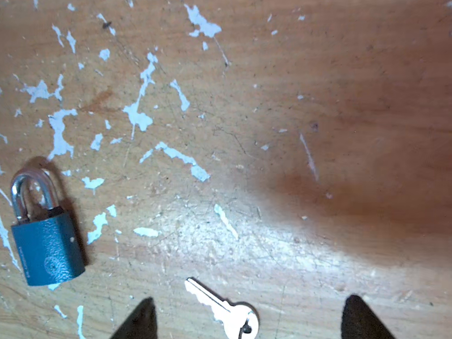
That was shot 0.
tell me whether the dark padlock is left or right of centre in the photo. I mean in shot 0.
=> left
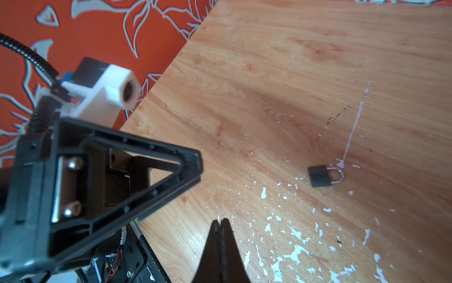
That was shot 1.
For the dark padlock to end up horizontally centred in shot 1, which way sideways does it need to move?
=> left
